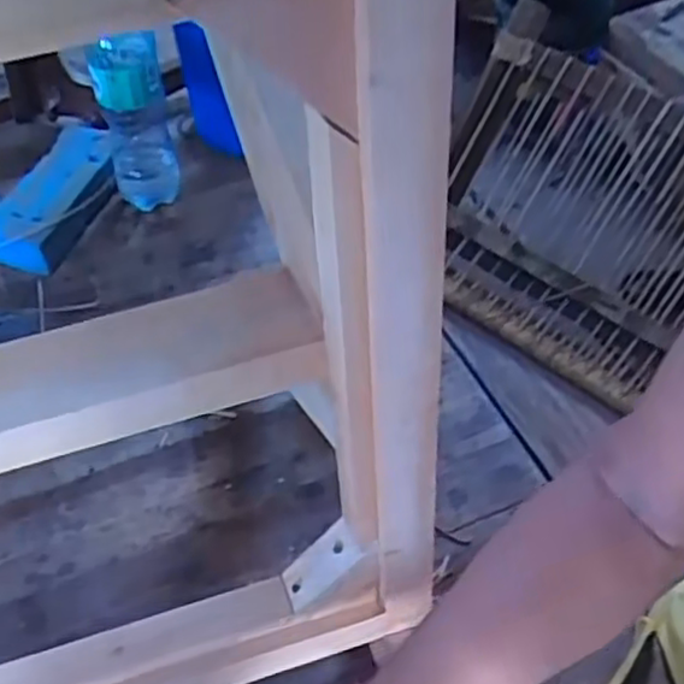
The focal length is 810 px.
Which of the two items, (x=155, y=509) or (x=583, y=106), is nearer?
(x=155, y=509)

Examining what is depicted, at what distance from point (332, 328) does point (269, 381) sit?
0.091 metres

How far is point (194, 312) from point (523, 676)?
29.0 cm

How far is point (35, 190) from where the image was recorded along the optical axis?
3.275ft

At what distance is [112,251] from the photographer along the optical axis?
1.000m

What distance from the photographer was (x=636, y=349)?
1911 mm

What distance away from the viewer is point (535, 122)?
2251 millimetres

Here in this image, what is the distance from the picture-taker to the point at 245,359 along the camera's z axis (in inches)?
19.09

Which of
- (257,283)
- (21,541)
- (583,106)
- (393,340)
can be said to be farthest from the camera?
(583,106)

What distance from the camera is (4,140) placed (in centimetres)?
103.1

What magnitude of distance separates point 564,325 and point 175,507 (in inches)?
56.22

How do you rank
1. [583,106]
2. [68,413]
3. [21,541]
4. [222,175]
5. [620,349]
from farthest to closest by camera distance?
[583,106] > [620,349] > [222,175] > [21,541] > [68,413]

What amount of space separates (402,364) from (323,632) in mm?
233

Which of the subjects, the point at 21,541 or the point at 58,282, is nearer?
the point at 21,541

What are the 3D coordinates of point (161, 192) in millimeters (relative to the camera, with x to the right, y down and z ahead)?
(-237, -196, 1068)

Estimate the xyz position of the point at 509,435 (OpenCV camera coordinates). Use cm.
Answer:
(16.8, 9.5, 82.9)

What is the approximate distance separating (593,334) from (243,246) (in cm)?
118.4

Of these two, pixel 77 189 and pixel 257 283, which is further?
pixel 77 189

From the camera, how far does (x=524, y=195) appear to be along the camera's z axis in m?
2.257

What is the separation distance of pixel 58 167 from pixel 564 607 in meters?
0.846

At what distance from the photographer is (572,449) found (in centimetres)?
196.2

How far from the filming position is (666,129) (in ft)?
6.445

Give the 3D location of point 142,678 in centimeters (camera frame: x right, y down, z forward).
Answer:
(-13.1, 22.2, 51.2)
